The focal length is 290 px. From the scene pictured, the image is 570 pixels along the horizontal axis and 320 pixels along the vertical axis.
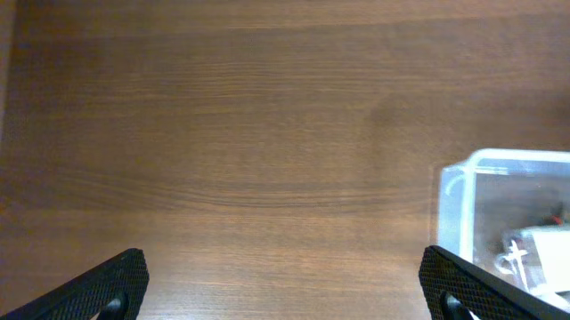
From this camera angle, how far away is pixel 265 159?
0.42m

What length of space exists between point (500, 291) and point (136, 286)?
98mm

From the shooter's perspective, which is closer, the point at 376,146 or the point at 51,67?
the point at 376,146

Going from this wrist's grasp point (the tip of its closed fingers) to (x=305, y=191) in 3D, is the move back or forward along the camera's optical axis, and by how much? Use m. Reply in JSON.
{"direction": "forward", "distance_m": 0.309}

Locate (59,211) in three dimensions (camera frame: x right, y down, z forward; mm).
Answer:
(-351, 78, 443)

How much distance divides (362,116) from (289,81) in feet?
0.39

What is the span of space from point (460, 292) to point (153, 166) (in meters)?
0.43

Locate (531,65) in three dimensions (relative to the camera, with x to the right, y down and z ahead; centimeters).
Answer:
(33.5, -13.1, 39.1)

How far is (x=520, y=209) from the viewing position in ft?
1.22

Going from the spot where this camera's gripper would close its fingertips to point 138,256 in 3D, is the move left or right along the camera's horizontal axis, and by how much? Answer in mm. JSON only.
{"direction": "left", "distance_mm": 46}

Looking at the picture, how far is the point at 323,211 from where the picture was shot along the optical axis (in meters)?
0.40

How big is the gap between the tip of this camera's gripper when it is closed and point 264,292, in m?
0.34

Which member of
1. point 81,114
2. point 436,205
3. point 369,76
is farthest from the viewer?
point 81,114

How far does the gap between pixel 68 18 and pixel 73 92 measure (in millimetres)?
132

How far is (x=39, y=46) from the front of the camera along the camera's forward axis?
18.97 inches

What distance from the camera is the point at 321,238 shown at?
0.40 meters

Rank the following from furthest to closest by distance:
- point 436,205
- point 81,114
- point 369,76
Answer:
point 81,114
point 369,76
point 436,205

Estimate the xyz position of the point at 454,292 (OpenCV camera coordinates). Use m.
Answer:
(0.046, 0.036, 0.078)

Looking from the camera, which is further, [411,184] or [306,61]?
[306,61]

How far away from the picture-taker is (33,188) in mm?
452

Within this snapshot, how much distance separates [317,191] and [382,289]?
6.05 inches

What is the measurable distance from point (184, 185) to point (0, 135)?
0.33 m

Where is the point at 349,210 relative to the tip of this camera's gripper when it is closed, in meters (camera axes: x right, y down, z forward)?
(0.087, 0.034, 0.300)

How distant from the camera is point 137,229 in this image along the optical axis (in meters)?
0.42

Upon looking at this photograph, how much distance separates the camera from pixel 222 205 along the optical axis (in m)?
0.41

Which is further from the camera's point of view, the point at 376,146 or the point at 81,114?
the point at 81,114

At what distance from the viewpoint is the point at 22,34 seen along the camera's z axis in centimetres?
48.8
